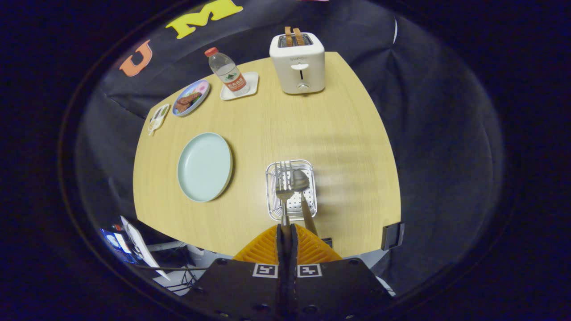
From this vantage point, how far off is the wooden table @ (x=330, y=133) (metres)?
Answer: 0.33 m
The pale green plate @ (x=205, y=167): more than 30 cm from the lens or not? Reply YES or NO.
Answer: YES
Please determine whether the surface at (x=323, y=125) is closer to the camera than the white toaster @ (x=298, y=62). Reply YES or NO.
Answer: NO
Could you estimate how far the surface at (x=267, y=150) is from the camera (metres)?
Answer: 0.35 m
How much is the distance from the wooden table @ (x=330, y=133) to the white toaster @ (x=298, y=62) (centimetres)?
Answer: 21 cm
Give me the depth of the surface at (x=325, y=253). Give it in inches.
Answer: 3 in
